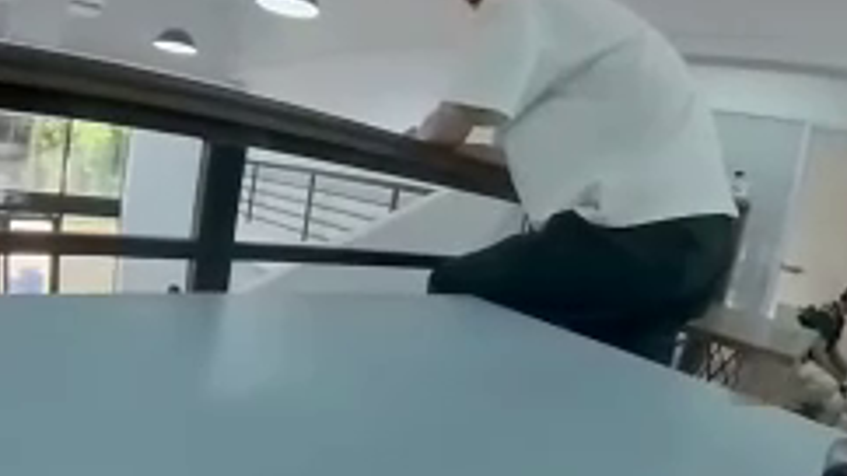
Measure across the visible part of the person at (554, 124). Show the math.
Real span ≈ 56.9 cm
Opposite edges: (425, 120), (715, 130)
Apparent span = √((715 − 425)² + (130 − 120)²) = 290 px
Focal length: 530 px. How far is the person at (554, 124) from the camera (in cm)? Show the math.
Distance = focal length × real span ÷ apparent span = 530 × 56.9 ÷ 290 = 104.0 cm
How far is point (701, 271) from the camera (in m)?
0.943
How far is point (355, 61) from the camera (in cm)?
487.6
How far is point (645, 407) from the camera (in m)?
0.572
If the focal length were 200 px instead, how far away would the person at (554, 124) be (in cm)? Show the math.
Distance = focal length × real span ÷ apparent span = 200 × 56.9 ÷ 290 = 39.2 cm
